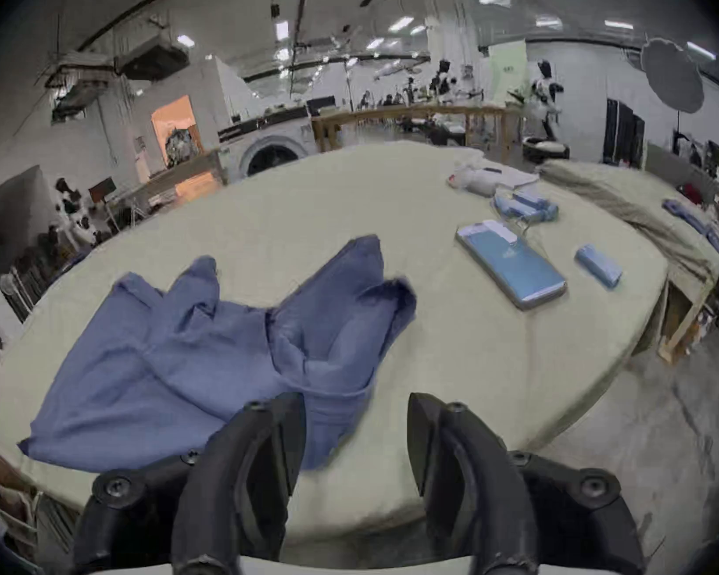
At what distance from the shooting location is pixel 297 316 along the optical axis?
223mm

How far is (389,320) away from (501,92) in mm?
5417

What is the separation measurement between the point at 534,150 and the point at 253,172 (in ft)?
11.619

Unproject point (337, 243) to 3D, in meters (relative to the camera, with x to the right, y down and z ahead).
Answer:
(-0.033, -0.066, 0.367)

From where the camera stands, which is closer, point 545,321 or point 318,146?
point 545,321

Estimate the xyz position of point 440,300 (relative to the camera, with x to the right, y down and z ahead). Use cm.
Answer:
(8.3, 1.3, 24.6)

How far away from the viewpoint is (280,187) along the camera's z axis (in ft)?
2.255

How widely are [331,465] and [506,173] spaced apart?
65.6 cm

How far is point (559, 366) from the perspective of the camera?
16.2cm

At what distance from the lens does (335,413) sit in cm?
13.6

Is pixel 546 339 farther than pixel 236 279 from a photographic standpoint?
No

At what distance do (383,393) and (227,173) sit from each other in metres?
1.663

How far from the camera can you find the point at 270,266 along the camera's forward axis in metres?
0.348

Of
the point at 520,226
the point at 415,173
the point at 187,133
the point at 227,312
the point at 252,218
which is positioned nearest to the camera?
the point at 227,312

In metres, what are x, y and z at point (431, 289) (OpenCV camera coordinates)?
(0.078, 0.002, 0.261)

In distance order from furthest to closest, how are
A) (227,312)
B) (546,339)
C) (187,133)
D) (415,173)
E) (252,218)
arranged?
(187,133)
(415,173)
(252,218)
(227,312)
(546,339)

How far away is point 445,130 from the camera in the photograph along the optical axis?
341.3 centimetres

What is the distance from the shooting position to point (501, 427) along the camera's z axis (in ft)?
0.466

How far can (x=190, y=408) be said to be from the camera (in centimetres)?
17.8

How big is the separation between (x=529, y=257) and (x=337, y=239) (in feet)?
0.887

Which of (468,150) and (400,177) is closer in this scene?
(400,177)

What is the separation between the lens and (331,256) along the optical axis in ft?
1.118

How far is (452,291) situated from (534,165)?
3.898 metres
